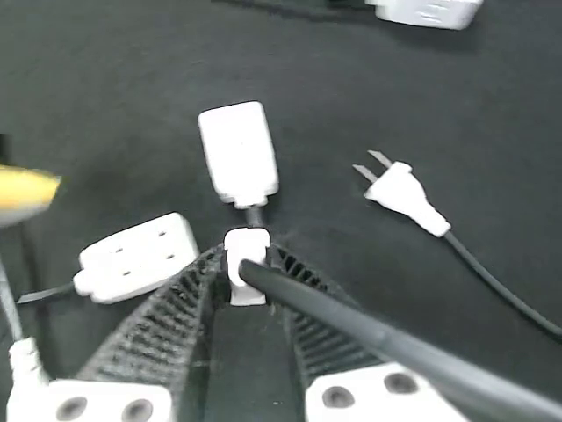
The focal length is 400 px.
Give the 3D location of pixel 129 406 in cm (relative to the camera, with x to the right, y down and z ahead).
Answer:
(-2.6, 3.6, 7.2)

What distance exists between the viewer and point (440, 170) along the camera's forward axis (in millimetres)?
219

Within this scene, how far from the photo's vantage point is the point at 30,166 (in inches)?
9.25

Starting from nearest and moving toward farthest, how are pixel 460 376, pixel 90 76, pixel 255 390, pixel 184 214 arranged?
pixel 460 376
pixel 255 390
pixel 184 214
pixel 90 76

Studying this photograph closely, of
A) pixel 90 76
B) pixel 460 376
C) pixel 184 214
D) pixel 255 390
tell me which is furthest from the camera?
pixel 90 76

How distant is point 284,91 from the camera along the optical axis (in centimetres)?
24.3

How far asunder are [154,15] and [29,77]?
9.1 centimetres

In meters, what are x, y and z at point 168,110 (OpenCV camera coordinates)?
(-0.065, -0.058, 0.243)

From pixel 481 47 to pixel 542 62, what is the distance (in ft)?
0.119

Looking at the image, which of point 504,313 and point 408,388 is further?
point 504,313

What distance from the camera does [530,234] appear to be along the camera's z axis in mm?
203

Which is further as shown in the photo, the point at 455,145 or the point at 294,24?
the point at 294,24

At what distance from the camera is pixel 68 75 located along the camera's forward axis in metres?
0.258

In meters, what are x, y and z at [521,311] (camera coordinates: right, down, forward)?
(0.117, 0.051, 0.191)

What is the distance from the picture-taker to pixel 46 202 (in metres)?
0.161

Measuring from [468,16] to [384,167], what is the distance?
12.2 centimetres

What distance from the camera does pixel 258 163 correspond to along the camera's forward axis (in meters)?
0.207

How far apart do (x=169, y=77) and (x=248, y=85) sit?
51 mm

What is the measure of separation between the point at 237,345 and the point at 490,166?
0.163 metres

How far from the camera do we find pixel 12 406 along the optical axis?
0.188m

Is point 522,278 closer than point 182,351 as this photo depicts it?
No

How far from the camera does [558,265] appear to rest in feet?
0.647
